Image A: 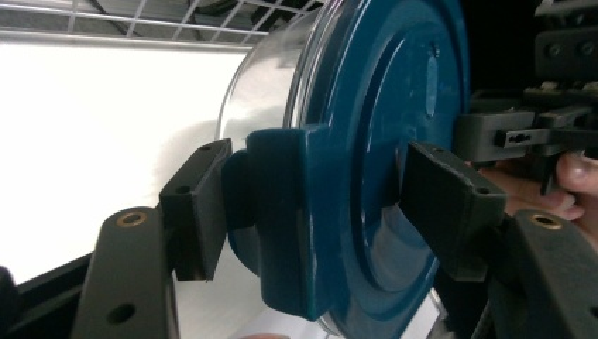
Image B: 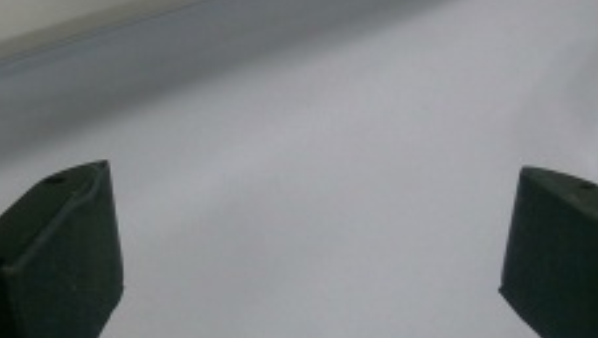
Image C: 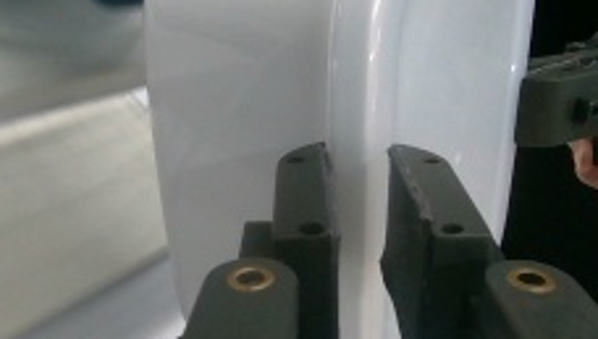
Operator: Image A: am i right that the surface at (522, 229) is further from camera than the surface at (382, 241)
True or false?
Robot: false
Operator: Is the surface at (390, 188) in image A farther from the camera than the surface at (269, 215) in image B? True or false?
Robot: false
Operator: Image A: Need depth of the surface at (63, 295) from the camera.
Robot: 62mm
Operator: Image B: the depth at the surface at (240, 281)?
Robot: 206mm
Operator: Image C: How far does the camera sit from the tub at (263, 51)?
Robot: 134mm
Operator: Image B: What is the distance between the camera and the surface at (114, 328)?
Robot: 185mm
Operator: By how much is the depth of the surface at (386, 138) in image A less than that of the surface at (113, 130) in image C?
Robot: 374mm
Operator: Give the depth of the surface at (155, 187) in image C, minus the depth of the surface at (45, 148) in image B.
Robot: 237mm
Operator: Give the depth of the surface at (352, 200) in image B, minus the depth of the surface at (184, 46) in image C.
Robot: 87mm
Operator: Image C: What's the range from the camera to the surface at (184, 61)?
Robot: 154mm
